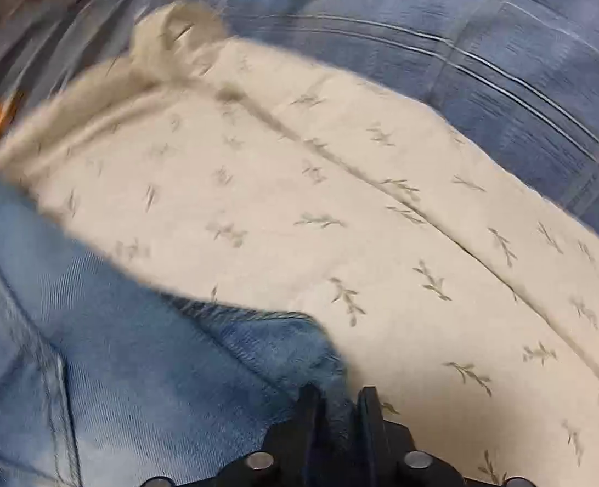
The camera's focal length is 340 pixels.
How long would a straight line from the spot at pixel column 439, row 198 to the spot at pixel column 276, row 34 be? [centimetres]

27.0

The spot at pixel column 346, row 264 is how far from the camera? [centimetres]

16.5

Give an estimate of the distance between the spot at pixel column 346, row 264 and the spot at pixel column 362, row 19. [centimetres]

25.9

